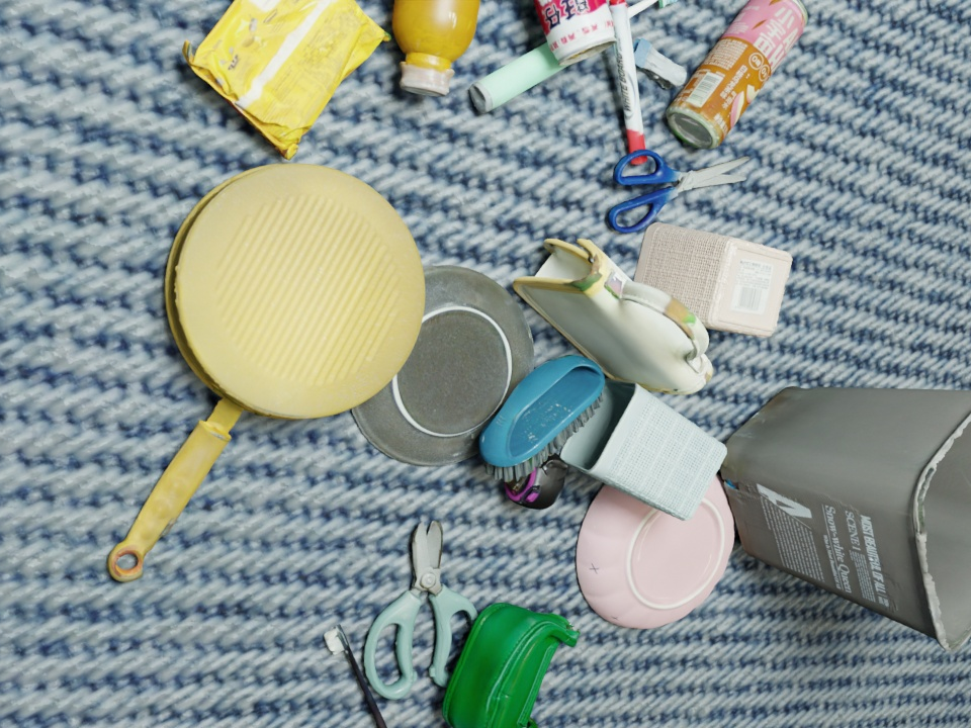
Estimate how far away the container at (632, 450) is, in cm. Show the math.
Edges: (589, 418), (709, 487)
Real size across the view: about 12.6 cm
Size in pixels = sqrt((709 - 589)^2 + (487 - 418)^2) = 138 px
Focal length: about 930 px
Distance = focal length * real size / size in pixels = 930 * 12.6 / 138 = 84.9 cm
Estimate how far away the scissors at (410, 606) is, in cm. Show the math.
Edges: (440, 526), (371, 686)
Real size across the view: about 15.9 cm
Size in pixels = sqrt((440 - 371)^2 + (686 - 526)^2) = 174 px
Distance = focal length * real size / size in pixels = 930 * 15.9 / 174 = 85.0 cm
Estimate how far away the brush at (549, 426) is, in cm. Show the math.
Edges: (594, 362), (487, 471)
Real size across the view: about 13.3 cm
Size in pixels = sqrt((594 - 487)^2 + (471 - 362)^2) = 153 px
Distance = focal length * real size / size in pixels = 930 * 13.3 / 153 = 80.8 cm
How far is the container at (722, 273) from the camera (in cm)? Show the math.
Edges: (636, 264), (782, 300)
Real size across the view: about 13.7 cm
Size in pixels = sqrt((782 - 636)^2 + (300 - 264)^2) = 150 px
Distance = focal length * real size / size in pixels = 930 * 13.7 / 150 = 84.9 cm
